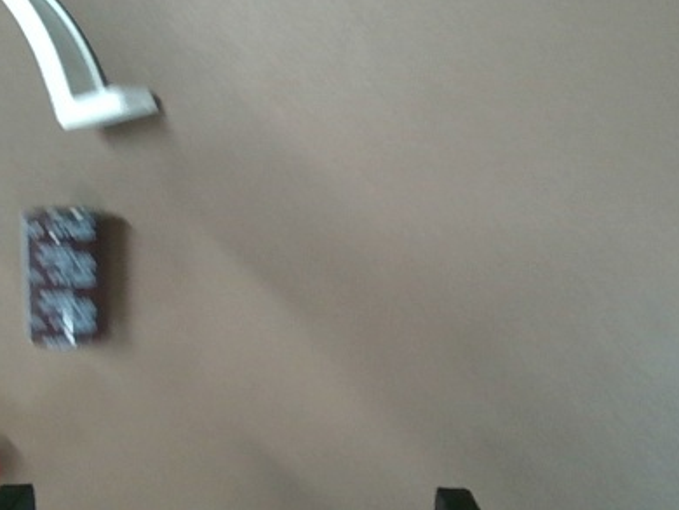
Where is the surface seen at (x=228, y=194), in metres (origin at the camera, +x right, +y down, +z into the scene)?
(-0.040, -0.022, 0.241)

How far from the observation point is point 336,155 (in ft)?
0.774

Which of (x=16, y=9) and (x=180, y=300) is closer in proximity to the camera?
(x=16, y=9)

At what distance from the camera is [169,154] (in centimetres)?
24.1

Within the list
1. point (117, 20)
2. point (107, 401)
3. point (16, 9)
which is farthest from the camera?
point (107, 401)

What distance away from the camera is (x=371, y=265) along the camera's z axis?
24.1cm

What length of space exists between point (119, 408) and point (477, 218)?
0.505 feet

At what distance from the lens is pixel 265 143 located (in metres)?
0.237

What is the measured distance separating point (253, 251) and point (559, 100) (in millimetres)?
115

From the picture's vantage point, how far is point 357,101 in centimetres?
23.2

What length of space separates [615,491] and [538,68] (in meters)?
0.149

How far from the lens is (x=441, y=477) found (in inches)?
9.86

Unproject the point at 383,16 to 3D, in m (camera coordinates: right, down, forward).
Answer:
(0.014, -0.079, 0.228)

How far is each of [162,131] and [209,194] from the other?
0.028 meters

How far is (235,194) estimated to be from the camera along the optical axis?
24.1cm

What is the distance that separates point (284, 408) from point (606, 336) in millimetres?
116

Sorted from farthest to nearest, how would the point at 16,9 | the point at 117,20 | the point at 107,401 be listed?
the point at 107,401
the point at 117,20
the point at 16,9

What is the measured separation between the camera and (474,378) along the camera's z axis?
244 mm

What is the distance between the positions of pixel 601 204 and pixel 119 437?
19.7 centimetres

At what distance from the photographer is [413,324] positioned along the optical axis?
0.243 meters

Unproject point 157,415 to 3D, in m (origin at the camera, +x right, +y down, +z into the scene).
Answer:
(-0.071, 0.063, 0.257)
